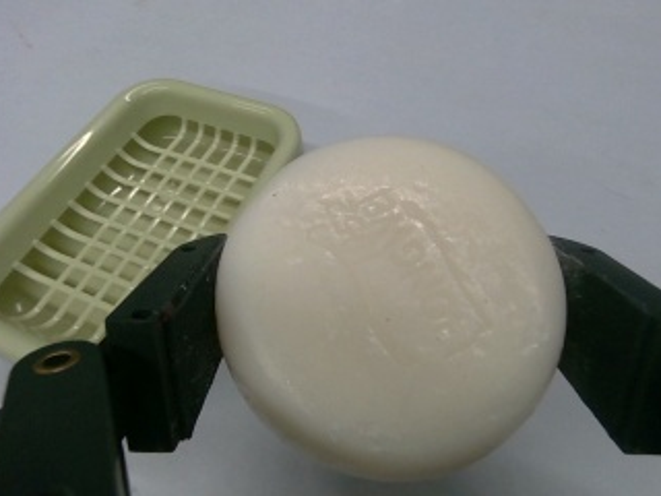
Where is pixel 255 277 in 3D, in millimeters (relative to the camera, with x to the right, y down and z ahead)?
(-13, 5, 80)

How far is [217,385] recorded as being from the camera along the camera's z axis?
6.08 inches

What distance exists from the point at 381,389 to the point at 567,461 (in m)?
0.10

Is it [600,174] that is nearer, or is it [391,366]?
[391,366]

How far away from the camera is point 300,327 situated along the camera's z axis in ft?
0.25

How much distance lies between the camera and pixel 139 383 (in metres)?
0.07

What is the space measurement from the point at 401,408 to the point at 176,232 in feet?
0.41

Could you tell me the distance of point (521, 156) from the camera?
0.659ft

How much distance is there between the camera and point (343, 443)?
0.232ft

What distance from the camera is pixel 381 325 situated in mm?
74

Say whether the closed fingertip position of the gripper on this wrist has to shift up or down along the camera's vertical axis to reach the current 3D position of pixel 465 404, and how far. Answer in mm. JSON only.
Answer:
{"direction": "down", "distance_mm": 18}

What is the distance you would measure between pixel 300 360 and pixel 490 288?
0.03m

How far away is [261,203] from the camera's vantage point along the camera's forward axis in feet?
0.28

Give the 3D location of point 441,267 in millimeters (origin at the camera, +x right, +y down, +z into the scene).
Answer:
(19, 3, 76)

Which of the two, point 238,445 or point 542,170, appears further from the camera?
point 542,170

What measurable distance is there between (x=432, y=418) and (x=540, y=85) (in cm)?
21.0

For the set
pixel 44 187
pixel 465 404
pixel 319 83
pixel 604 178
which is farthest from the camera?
pixel 319 83

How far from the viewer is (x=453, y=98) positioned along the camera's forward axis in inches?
8.77

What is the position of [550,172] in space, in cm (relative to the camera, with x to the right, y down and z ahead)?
(9.7, -3.3, 19.5)

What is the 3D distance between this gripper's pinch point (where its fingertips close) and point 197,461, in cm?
8.7

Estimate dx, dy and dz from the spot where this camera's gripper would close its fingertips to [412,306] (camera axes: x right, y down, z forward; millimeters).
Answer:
(1, 3, -37)

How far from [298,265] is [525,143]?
0.545 ft

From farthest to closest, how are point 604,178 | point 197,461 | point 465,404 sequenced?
point 604,178
point 197,461
point 465,404

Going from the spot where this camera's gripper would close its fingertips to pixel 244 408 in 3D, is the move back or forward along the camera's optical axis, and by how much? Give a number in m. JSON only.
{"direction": "forward", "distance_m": 0.038}

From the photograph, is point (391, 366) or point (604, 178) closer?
point (391, 366)

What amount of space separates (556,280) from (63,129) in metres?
0.24

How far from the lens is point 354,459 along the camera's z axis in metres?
0.07
